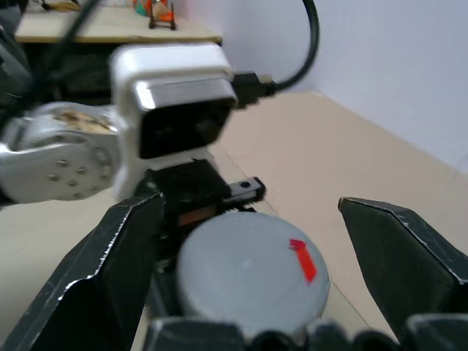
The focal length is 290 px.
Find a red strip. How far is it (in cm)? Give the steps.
Pixel: (297, 245)
Opposite edges: (294, 239), (313, 277)
Size in pixels = √((313 − 294)² + (277 − 239)²) = 42 px
Real size ≈ 1.5 cm
Depth = focal length × real size / size in pixels = 290 × 1.5 / 42 = 10.4 cm
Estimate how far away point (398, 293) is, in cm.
7.2
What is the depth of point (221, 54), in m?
0.120
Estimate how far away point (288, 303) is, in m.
0.087
